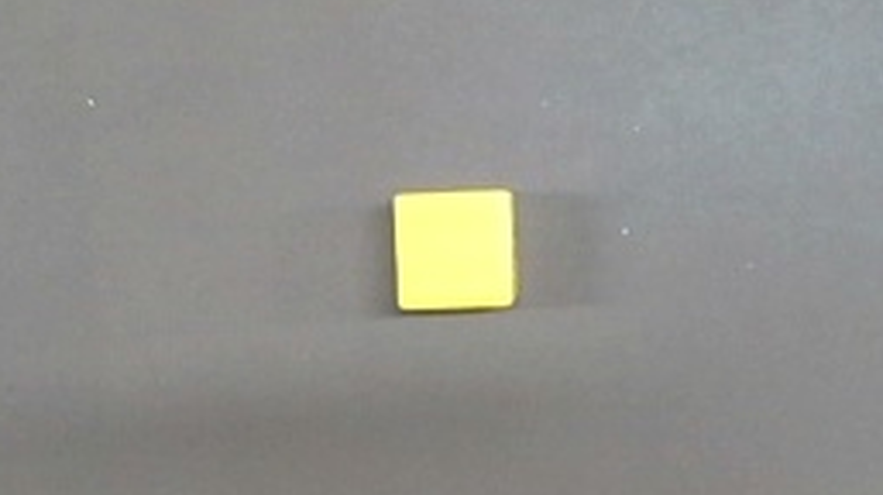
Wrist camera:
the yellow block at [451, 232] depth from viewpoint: 58.7 centimetres.
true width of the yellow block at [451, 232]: 5.2 centimetres.
